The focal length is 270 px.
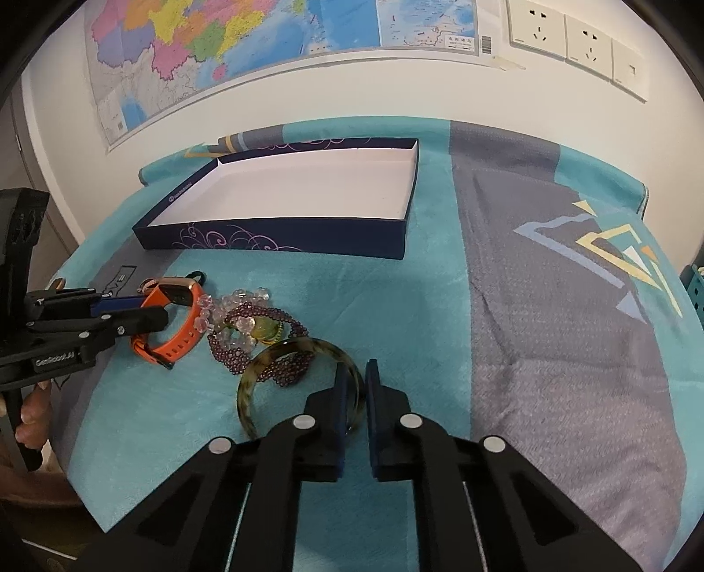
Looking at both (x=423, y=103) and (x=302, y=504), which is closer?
(x=302, y=504)

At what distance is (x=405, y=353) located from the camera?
0.13 meters

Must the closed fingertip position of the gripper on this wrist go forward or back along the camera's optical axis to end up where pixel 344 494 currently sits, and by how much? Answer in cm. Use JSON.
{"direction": "back", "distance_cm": 3.7}

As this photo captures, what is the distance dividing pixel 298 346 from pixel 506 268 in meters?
0.14

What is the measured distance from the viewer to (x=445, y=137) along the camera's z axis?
1.010ft

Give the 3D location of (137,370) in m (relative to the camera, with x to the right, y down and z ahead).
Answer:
(-0.153, 0.047, 0.141)

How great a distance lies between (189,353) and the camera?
5.83 inches

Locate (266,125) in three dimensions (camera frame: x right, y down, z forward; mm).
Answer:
(-148, -304, 369)

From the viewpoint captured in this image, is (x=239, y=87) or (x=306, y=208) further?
(x=239, y=87)

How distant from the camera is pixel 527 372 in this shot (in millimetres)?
112

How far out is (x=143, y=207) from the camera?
1.149 ft

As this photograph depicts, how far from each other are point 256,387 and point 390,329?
78 millimetres

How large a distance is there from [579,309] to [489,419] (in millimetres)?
105

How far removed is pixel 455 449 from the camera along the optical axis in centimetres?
6.2

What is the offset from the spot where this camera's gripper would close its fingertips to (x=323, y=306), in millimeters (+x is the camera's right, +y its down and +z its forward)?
(-20, -35, 32)

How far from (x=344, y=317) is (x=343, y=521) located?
0.351ft

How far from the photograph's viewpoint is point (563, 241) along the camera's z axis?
0.18 m

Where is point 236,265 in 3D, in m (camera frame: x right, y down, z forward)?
(-0.093, -0.030, 0.198)

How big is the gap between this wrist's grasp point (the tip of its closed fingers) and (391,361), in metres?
0.02

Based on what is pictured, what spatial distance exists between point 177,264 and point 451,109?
0.39m

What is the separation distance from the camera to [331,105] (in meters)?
0.33

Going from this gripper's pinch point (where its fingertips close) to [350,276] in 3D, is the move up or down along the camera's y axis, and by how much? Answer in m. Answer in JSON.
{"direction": "up", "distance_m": 0.054}

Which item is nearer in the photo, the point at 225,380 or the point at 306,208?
the point at 225,380

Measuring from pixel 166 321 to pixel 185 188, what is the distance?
23.5 centimetres

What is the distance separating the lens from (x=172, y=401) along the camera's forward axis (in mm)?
127

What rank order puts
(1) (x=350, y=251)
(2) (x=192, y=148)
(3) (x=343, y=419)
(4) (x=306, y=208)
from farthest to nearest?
(2) (x=192, y=148)
(4) (x=306, y=208)
(1) (x=350, y=251)
(3) (x=343, y=419)

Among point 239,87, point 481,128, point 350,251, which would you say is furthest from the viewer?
point 239,87
